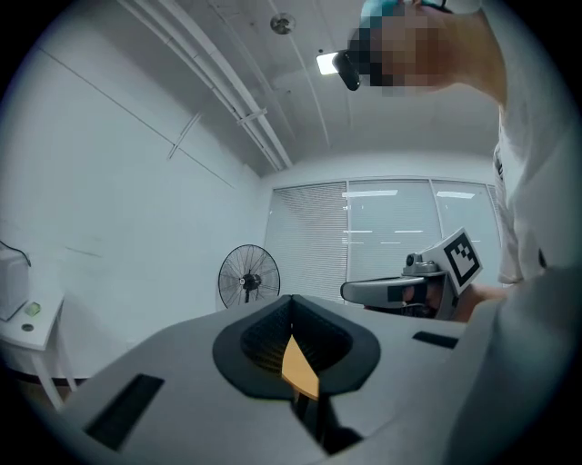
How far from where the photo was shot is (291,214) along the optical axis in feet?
6.322

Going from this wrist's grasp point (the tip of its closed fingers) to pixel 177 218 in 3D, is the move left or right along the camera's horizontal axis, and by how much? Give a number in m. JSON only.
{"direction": "left", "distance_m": 1.087}

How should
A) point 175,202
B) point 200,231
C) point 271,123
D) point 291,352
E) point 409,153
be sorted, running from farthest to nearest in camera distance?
point 271,123 > point 409,153 > point 200,231 > point 175,202 > point 291,352

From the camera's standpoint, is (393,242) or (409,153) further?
(409,153)

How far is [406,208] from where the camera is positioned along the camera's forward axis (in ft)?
4.577

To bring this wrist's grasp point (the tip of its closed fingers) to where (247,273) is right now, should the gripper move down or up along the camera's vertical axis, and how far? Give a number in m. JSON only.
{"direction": "down", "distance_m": 0.427}

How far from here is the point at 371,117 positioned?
1.786 meters

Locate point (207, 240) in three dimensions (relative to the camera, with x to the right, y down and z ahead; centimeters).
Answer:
(-94.1, 10.7, 139.9)

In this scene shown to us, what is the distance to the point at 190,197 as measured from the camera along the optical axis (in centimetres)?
119.9

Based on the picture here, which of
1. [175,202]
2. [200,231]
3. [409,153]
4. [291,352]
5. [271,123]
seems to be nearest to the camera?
[291,352]

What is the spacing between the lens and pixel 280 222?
6.414 ft

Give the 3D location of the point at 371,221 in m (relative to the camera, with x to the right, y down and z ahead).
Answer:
(0.953, -0.115, 1.519)

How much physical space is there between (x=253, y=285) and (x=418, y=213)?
2.123 m

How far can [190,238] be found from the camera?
3.964ft

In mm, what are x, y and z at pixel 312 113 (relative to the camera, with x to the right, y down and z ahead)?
(355, -2049, 1972)

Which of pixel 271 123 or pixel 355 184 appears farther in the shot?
pixel 271 123

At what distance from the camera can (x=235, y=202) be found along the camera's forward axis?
1810 mm

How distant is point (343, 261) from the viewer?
1524 millimetres

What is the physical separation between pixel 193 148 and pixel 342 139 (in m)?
2.164

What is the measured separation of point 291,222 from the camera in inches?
74.66

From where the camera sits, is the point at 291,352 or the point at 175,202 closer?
the point at 291,352

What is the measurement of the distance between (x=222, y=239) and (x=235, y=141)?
1427 millimetres

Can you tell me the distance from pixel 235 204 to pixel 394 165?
2288 millimetres

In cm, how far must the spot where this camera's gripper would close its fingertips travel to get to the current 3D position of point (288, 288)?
169.7

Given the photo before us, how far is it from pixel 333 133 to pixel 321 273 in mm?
2323

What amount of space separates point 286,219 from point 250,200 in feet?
2.237

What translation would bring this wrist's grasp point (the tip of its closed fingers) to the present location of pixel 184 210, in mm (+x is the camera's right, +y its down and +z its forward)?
(-1064, -254, 1031)
